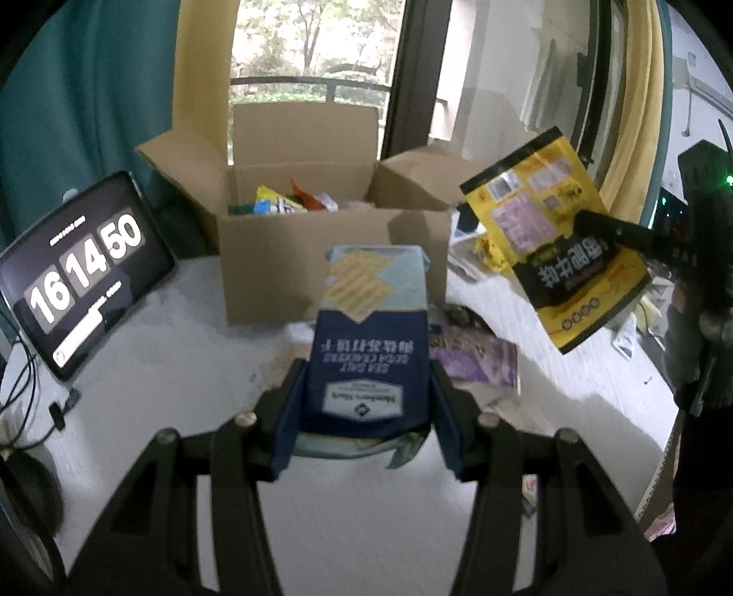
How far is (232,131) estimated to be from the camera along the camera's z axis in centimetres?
36.6

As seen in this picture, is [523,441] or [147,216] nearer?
[523,441]

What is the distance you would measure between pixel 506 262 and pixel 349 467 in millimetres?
366

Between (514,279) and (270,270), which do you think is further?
(514,279)

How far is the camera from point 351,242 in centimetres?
27.9

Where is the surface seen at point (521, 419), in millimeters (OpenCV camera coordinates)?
(155, 122, 226)

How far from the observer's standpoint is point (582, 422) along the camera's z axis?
0.24 m

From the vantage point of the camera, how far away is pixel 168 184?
303mm

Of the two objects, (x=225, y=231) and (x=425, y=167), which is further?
(x=425, y=167)

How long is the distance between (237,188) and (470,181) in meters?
0.37

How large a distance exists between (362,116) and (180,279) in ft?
1.34

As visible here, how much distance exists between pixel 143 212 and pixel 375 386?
1.282 ft

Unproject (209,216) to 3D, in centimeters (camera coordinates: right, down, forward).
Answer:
(-23.4, -12.0, 36.4)

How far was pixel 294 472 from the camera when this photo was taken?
0.19m

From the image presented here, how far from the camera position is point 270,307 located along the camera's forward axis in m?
0.27

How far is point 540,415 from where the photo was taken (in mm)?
252

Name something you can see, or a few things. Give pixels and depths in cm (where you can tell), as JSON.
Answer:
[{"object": "blue-and-pale cracker box", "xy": [371, 339], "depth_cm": 11.8}, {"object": "purple packet", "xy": [477, 362], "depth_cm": 23.6}, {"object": "tablet clock", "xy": [87, 271]}, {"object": "open cardboard carton", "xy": [286, 263], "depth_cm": 26.1}]

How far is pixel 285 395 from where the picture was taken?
9.1 cm
